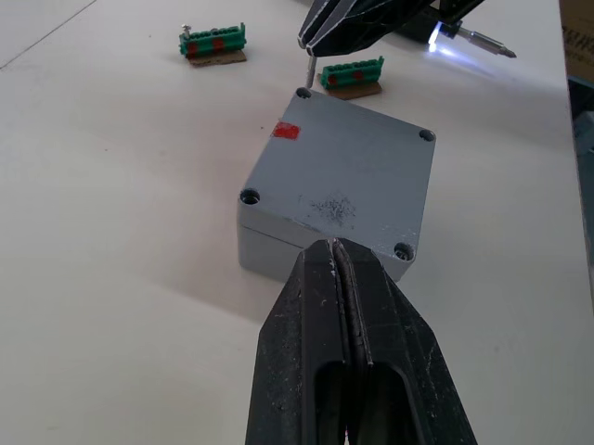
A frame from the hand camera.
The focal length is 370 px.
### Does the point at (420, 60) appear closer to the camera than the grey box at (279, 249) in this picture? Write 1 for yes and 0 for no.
0

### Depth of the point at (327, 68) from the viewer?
25.5 cm

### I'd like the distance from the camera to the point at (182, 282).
17.5 cm

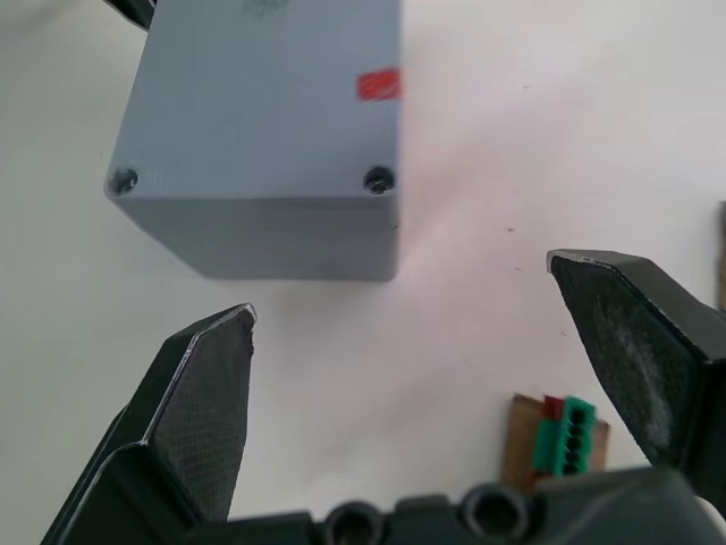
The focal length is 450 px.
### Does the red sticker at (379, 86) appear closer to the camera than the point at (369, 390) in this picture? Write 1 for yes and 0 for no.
1

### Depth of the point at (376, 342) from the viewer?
13.4 cm

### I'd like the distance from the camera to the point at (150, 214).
10.2 cm

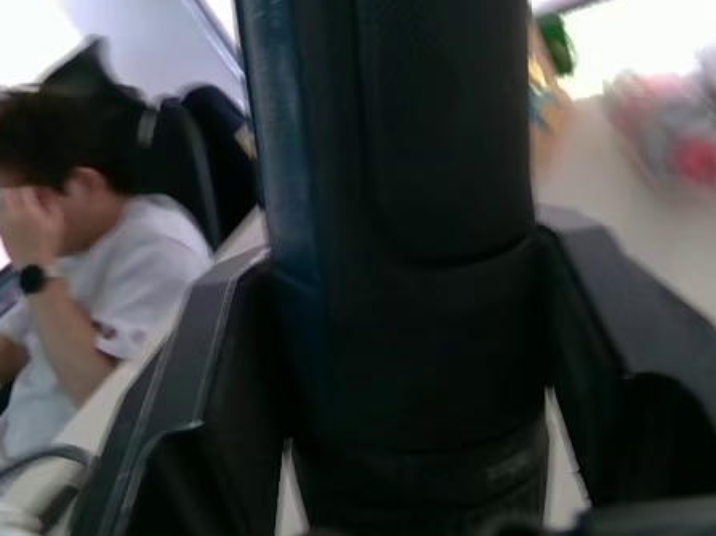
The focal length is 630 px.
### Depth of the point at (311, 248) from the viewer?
7.1 cm

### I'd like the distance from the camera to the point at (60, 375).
87.6 cm

